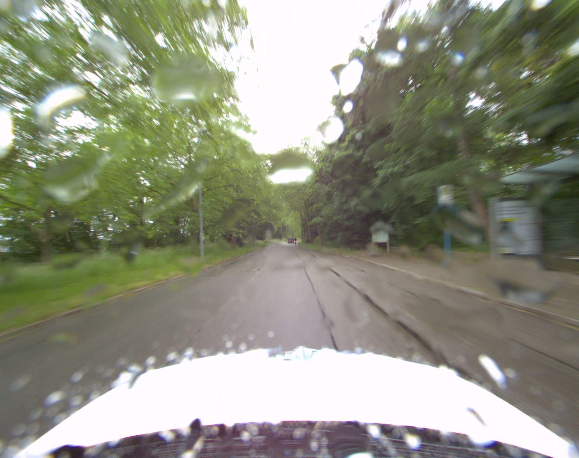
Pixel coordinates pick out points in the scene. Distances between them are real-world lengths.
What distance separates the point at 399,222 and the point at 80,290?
17402mm

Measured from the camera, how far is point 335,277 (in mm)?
11600

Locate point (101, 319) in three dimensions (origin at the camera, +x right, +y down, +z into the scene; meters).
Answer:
(-3.86, 1.84, 6.13)

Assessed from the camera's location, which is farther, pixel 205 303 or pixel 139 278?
pixel 139 278

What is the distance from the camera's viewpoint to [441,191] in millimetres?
12434

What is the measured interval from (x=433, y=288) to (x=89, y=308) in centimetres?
912

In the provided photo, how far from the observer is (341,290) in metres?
8.75

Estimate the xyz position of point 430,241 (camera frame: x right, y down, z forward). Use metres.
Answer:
(7.43, 0.69, 15.87)

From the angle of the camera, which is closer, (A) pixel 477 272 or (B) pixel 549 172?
(B) pixel 549 172

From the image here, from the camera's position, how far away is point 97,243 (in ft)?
132

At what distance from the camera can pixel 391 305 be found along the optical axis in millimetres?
6723

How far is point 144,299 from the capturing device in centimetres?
828

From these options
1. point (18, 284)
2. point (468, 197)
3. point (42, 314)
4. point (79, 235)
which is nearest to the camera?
point (42, 314)

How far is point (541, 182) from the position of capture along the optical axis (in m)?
9.57

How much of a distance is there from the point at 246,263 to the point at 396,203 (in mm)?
10119

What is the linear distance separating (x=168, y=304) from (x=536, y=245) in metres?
11.2

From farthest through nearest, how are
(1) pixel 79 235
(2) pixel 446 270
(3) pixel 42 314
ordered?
1. (1) pixel 79 235
2. (2) pixel 446 270
3. (3) pixel 42 314

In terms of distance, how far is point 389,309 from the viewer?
6403 mm

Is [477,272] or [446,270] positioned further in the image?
[446,270]

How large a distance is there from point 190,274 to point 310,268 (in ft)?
19.9

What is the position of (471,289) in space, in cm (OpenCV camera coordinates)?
(453, 149, 747)

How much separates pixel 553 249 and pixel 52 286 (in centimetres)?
1585

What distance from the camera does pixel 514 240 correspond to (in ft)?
31.7
